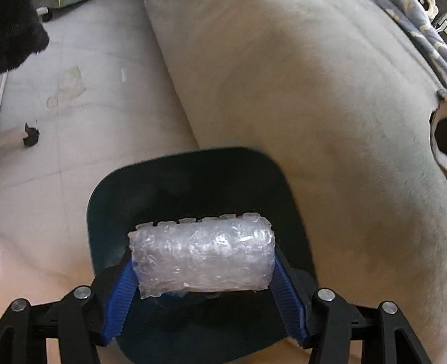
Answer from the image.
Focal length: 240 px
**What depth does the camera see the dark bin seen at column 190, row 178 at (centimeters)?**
29.4

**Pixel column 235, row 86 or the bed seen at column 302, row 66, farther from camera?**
pixel column 235, row 86

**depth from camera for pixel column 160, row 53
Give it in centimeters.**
67.4

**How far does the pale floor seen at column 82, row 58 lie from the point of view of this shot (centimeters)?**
58.9

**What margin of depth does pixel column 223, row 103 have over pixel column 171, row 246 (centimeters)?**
25.0

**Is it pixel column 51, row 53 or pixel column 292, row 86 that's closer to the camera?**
pixel column 292, row 86

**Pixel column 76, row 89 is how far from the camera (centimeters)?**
54.6

